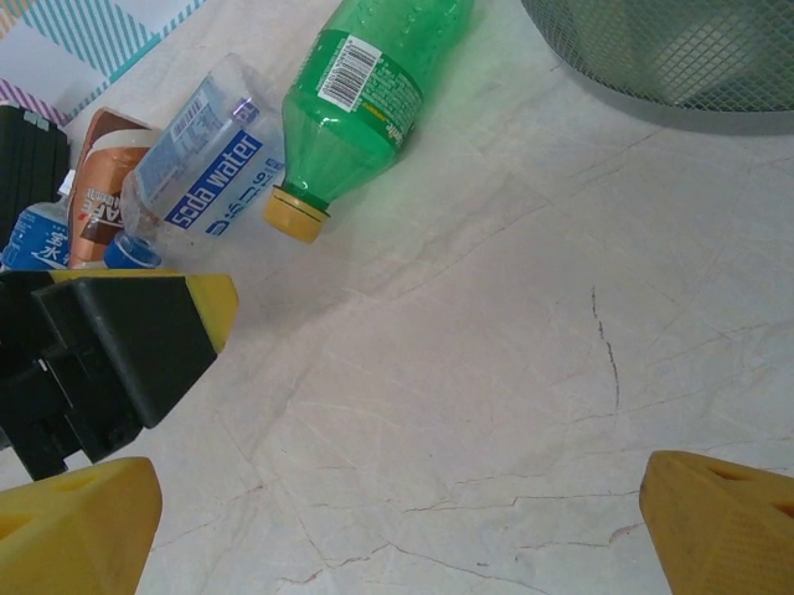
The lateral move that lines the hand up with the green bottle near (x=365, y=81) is 0.5 inches left.
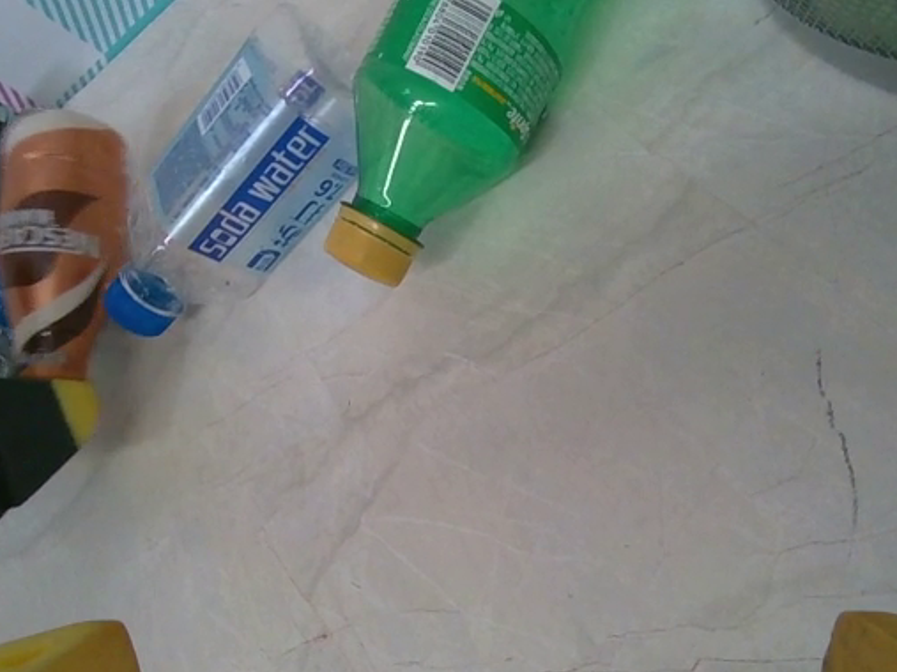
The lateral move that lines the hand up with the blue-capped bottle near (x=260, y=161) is 3.3 inches left.
